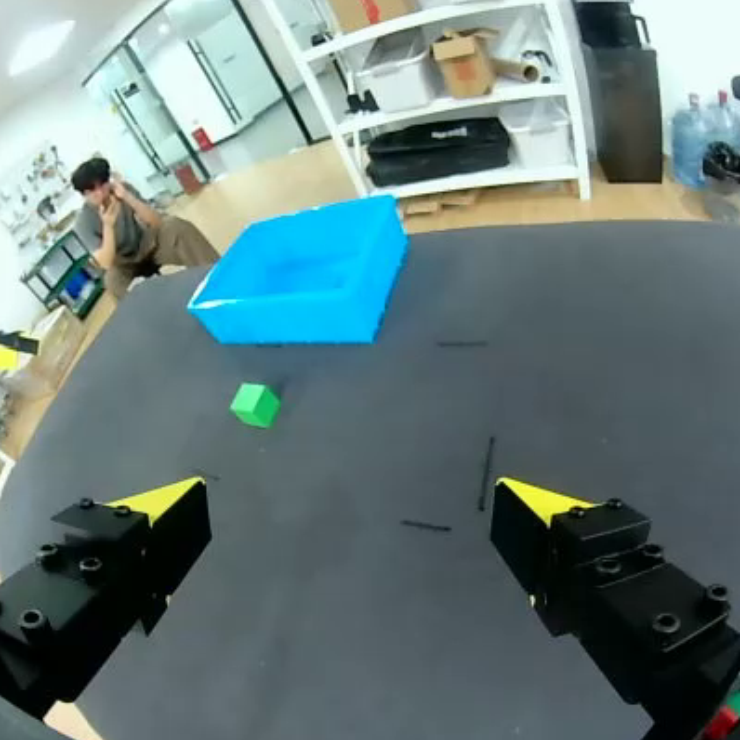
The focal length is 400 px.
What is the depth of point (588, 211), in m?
1.44
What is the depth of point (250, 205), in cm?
283.1
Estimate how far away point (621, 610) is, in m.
0.04
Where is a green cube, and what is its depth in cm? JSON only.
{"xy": [251, 404], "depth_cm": 35.5}
